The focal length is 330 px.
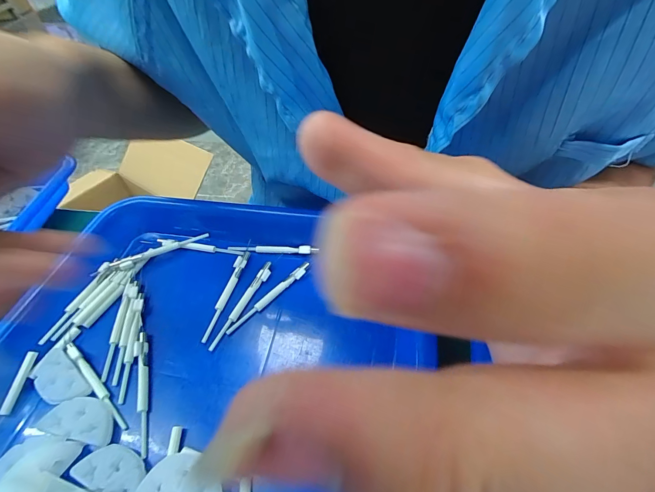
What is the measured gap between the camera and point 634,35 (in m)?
0.122

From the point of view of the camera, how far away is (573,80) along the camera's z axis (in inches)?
5.45

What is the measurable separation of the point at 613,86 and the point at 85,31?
0.298 m

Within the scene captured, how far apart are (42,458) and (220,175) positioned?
1.340 meters

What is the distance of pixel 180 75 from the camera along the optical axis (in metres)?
0.211

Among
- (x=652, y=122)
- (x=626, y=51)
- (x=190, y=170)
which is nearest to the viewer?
(x=626, y=51)

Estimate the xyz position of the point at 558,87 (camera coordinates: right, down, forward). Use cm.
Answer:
(10.2, -6.9, 14.3)

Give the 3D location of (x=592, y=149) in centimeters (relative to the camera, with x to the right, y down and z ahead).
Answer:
(13.3, -4.8, 16.3)

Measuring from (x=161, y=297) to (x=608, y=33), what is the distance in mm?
271

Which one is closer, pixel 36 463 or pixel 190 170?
pixel 36 463

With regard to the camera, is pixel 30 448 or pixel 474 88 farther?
pixel 30 448

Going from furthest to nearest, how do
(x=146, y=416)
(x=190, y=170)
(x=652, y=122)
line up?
(x=190, y=170) > (x=146, y=416) > (x=652, y=122)

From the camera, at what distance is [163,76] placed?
21.4 centimetres

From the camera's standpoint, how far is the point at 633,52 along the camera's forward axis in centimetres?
12.6

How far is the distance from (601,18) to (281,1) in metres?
0.125

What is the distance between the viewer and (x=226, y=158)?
1452mm

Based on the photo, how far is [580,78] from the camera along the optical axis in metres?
0.137

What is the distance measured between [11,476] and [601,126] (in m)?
0.323

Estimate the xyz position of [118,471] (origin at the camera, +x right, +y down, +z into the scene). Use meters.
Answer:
(-0.101, 0.109, 0.157)

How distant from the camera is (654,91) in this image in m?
0.136

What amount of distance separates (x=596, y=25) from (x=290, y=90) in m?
0.128

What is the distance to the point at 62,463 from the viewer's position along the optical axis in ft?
0.524

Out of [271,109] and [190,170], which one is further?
[190,170]
